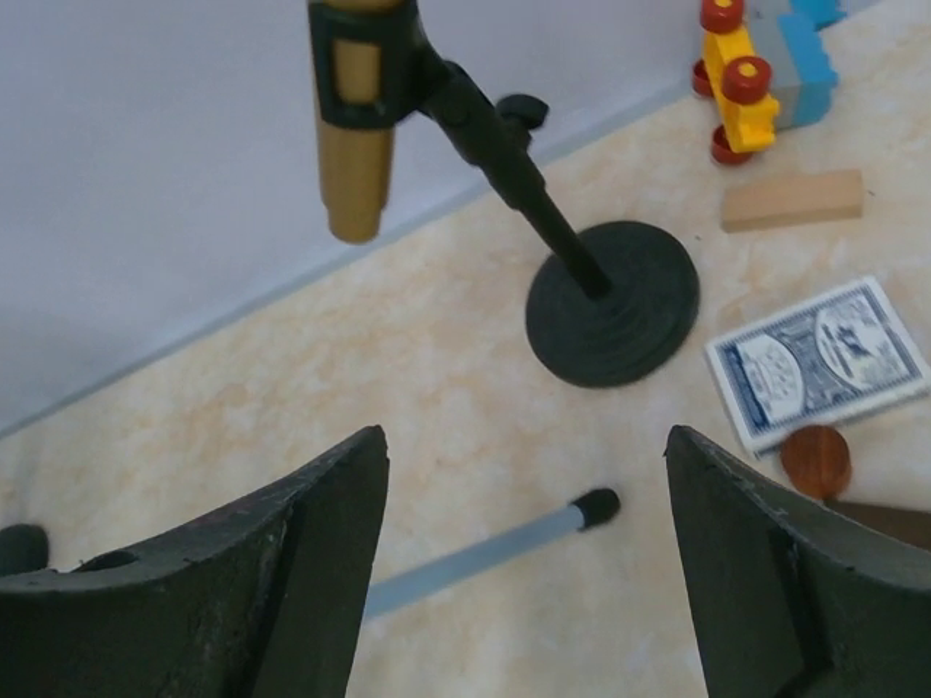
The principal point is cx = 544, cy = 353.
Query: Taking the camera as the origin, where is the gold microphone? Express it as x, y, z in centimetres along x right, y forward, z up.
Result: (-7.9, 26.3, 7.3)
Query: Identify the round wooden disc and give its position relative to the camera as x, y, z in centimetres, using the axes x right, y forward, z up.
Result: (12.1, 28.0, -4.8)
